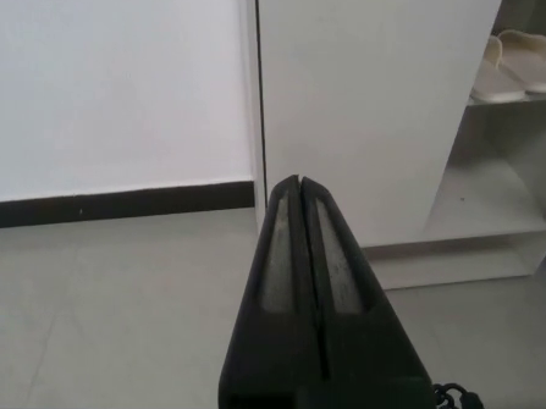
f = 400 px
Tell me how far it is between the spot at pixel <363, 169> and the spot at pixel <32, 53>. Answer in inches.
20.7

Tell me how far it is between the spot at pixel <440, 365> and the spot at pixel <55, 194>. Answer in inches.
29.3

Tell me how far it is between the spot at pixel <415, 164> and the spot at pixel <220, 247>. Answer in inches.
15.9

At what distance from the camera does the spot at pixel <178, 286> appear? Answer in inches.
27.6

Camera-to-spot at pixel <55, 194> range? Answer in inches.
30.1

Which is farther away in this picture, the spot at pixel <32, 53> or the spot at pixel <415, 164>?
spot at pixel <32, 53>

